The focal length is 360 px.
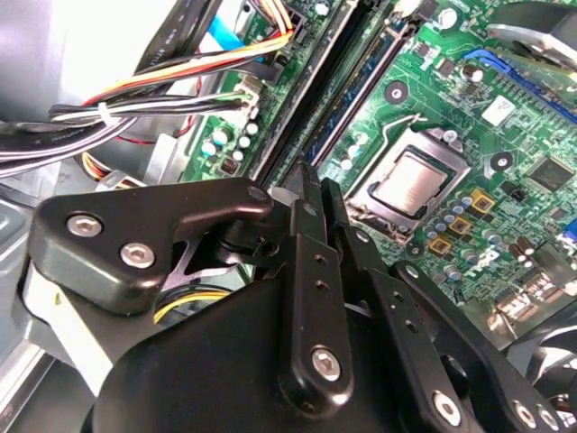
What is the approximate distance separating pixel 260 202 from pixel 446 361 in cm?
7.3

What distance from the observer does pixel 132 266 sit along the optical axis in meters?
0.071

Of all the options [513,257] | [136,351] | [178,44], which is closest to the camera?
[136,351]

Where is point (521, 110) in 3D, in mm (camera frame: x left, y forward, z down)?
(-122, 185, -54)

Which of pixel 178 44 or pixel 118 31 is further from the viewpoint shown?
pixel 118 31

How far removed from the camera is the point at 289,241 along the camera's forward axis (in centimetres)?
10.5

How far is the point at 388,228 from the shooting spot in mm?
225

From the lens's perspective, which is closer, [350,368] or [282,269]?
[350,368]

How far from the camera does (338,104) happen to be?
0.602 feet

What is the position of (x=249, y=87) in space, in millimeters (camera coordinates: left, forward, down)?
(18, 165, -58)

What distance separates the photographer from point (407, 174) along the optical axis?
7.94 inches

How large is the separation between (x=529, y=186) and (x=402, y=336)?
0.177 m

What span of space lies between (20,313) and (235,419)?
63mm

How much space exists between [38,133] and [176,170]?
0.088 meters

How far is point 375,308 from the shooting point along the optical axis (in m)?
0.093

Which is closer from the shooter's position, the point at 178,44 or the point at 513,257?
the point at 178,44

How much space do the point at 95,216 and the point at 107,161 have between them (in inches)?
6.77

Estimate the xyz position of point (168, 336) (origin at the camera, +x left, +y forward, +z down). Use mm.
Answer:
(22, 64, 22)

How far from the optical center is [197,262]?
0.107 m

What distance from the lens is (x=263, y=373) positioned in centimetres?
6.6

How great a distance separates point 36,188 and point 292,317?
6.52 inches

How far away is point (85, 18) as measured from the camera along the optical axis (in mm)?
189

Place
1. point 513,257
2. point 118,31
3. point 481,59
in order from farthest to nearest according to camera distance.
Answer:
point 513,257 → point 118,31 → point 481,59
